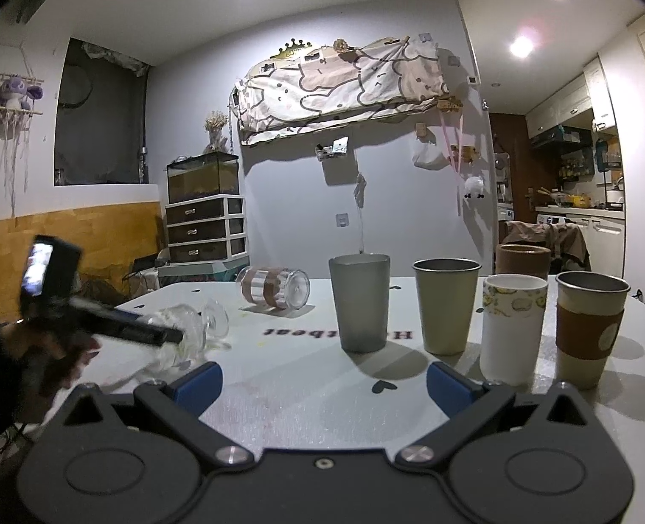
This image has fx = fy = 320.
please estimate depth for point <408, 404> 261 millimeters
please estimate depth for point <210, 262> 1279 millimeters
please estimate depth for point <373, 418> 247 millimeters
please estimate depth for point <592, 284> 240 millimeters
